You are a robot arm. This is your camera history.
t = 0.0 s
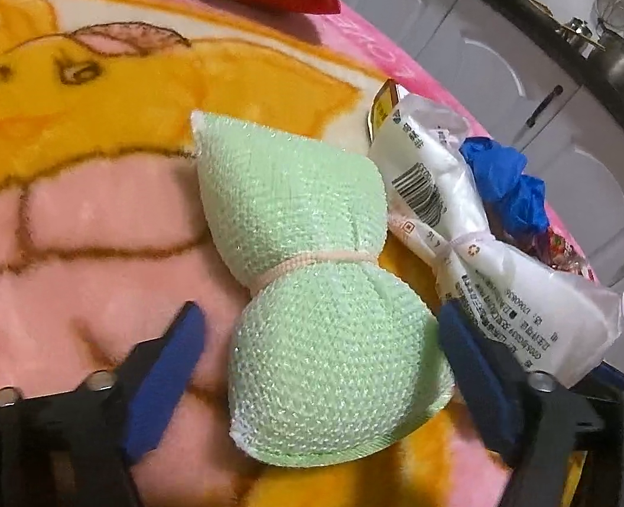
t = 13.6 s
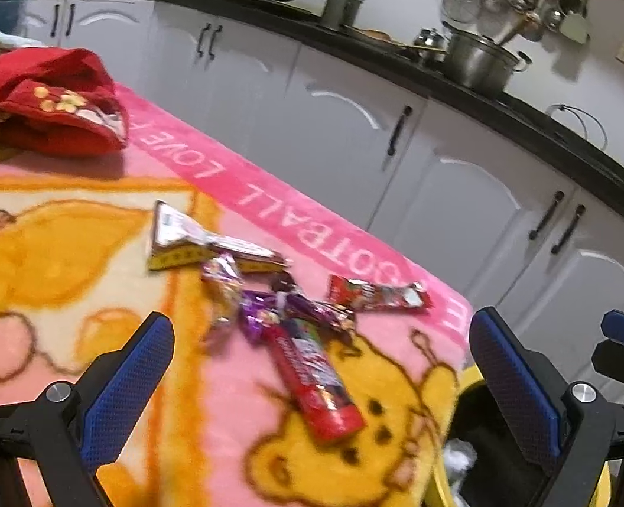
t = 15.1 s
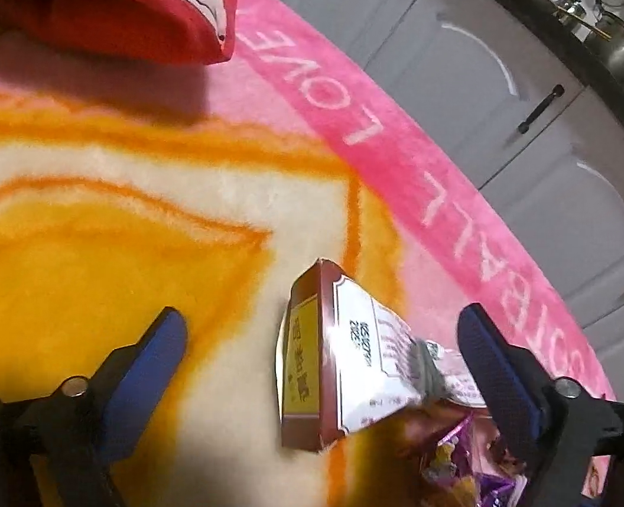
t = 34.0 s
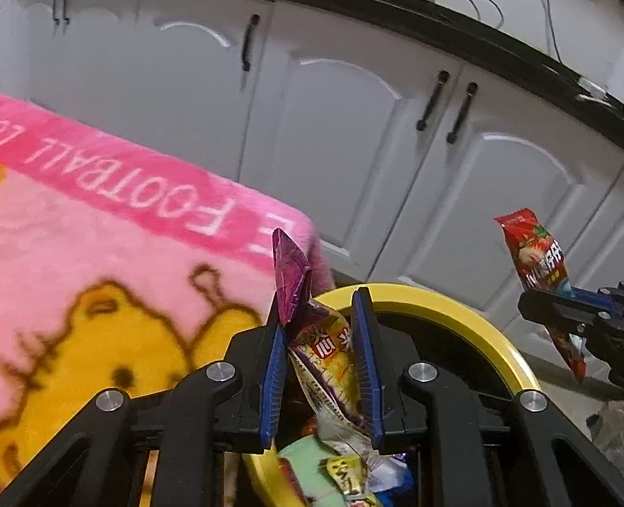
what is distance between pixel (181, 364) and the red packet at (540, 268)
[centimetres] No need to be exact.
around 20 cm
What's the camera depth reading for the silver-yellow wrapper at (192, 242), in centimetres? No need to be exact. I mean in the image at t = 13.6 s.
around 28 cm
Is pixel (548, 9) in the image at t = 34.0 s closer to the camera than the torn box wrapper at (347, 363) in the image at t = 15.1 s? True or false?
false
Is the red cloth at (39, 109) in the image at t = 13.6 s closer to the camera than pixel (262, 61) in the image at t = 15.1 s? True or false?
false
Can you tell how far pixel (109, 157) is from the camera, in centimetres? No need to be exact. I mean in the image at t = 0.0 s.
around 13 cm
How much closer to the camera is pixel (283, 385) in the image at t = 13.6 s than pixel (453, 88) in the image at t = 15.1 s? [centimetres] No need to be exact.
42 cm
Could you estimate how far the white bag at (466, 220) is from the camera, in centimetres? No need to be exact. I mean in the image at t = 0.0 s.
around 15 cm
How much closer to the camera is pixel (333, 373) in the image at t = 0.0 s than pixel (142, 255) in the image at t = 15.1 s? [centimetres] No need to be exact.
3 cm
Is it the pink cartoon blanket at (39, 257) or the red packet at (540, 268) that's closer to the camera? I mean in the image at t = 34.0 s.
the red packet
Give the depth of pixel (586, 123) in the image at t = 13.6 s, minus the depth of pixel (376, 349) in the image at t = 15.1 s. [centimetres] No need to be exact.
75 cm
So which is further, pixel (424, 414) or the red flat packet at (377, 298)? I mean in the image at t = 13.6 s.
the red flat packet at (377, 298)
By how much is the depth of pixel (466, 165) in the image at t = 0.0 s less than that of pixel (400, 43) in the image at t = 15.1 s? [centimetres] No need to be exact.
53 cm
